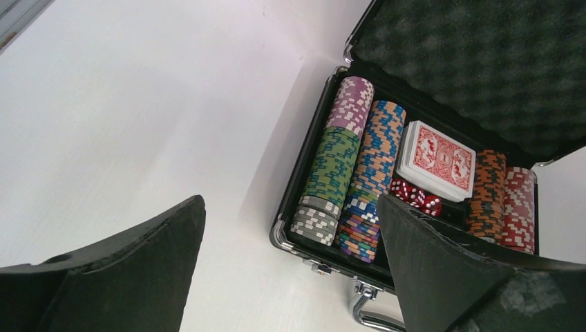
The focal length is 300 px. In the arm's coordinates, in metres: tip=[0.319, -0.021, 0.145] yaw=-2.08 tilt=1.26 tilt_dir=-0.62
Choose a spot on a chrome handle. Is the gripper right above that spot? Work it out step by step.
Chrome handle: pixel (358, 301)
Spot straight below the gripper: (243, 236)
Gap right in the picture ≈ 0.103 m
Gap up in the picture ≈ -0.056 m
Picture right, in the arm's axes = (cos(yaw), sin(yaw)) = (cos(-2.08), sin(-2.08)) = (-0.487, -0.873)
Picture up, in the arm's axes = (-sin(yaw), cos(yaw)) = (0.873, -0.487)
Move = gap right × picture right + gap up × picture up = 0.103 × (-0.487, -0.873) + (-0.056) × (0.873, -0.487) = (-0.099, -0.063) m
Goal = tip + move = (0.319, -0.021) + (-0.099, -0.063) = (0.220, -0.084) m
Length of the move = √((-0.099)² + (-0.063)²) = 0.117 m
Lined up (within 0.02 m)? 0.117 ≥ 0.02, so no
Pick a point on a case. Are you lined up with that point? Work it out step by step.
Case: pixel (475, 62)
Spot straight below the gripper: (243, 236)
Gap right in the picture ≈ 0.215 m
Gap up in the picture ≈ 0.173 m
Picture right, in the arm's axes = (cos(yaw), sin(yaw)) = (cos(-2.08), sin(-2.08)) = (-0.487, -0.873)
Picture up, in the arm's axes = (-sin(yaw), cos(yaw)) = (0.873, -0.487)
Move = gap right × picture right + gap up × picture up = 0.215 × (-0.487, -0.873) + 0.173 × (0.873, -0.487) = (0.046, -0.272) m
Goal = tip + move = (0.319, -0.021) + (0.046, -0.272) = (0.365, -0.293) m
Length of the move = √(0.046² + (-0.272)²) = 0.276 m
Lined up (within 0.02 m)? 0.276 ≥ 0.02, so no
